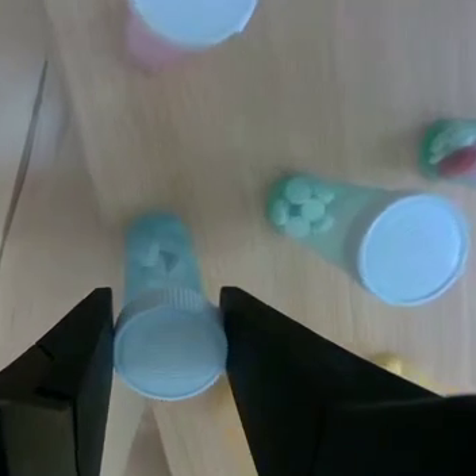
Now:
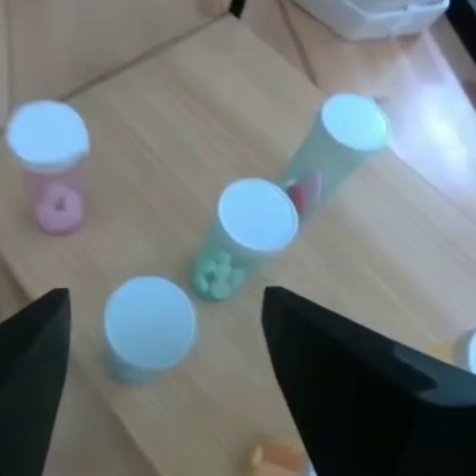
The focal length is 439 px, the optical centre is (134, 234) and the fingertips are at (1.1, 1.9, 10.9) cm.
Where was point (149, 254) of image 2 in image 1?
[241, 139]
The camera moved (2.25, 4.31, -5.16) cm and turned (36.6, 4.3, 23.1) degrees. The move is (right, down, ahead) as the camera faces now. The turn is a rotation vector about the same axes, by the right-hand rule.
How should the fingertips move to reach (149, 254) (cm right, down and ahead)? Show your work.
Match in image 1: (241, 139)
Lens distortion: small
Corrected for the turn = (241, 139) rotated by (-36.6, -4.3, -23.1) degrees = (222, 393)
Shift in y = 393 - 254 = 139 px
Pixels from centre = 393 - 234 = 159 px
Depth = (focal length · move down - pixels from centre · move ahead) / shift = (439 · 4.31 - 159 · (-5.16)) / 139 = (1892.09 - (-820.44)) / 139 = 2712.53 / 139 = 19.5 cm
Right of the camera = (x - centre x) · depth / focal length = (149 - 134) · 19.5 / 439 = 0.7 cm
Down from the camera = (y - centre y) · depth / focal length = (254 - 234) · 19.5 / 439 = 0.9 cm
From the fingertips = (right, down, depth) - fingertips = (0.7, 0.9, 19.5) - (1.1, 1.9, 10.9) = (-0.4, -1.0, 8.6) cm
Between the fingers? no
